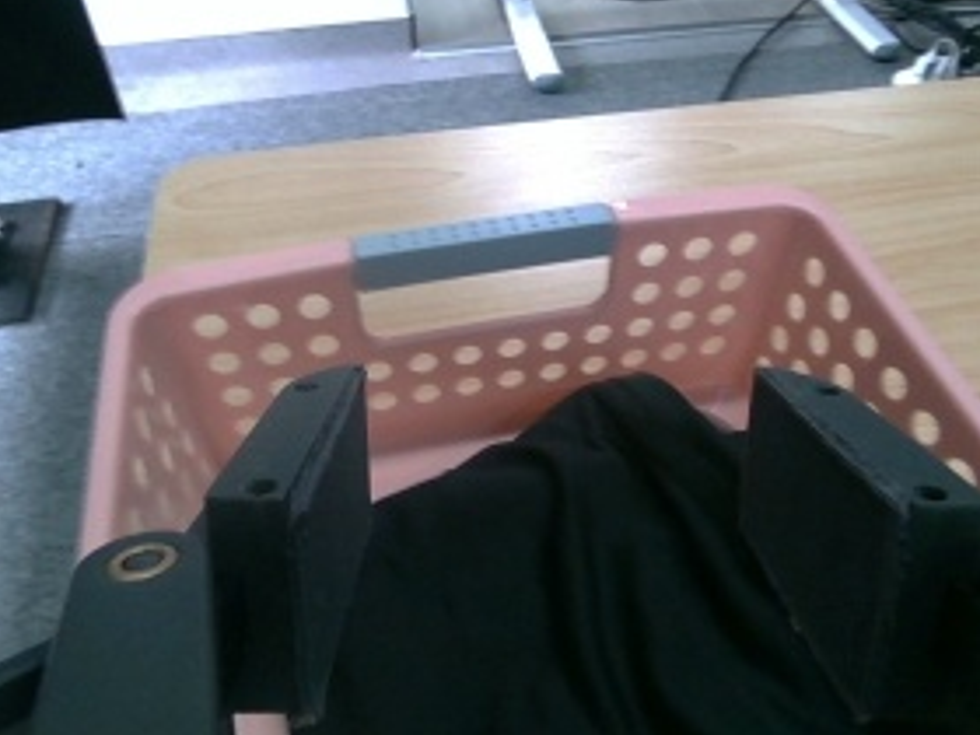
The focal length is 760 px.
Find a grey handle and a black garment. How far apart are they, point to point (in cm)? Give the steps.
Grey handle: pixel (537, 239), depth ~ 22.8 cm
Black garment: pixel (572, 656), depth ~ 20.5 cm
Difference in the image plane ~ 11.7 cm
Depth difference = 22.8 - 20.5 = 2.3 cm
Straight-line distance = sqrt(difference in the image plane**2 + depth difference**2) = sqrt(11.7**2 + 2.3**2) = 11.9 cm
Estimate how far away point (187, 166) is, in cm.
38.7
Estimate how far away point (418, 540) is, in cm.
22.6
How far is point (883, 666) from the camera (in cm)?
6.5
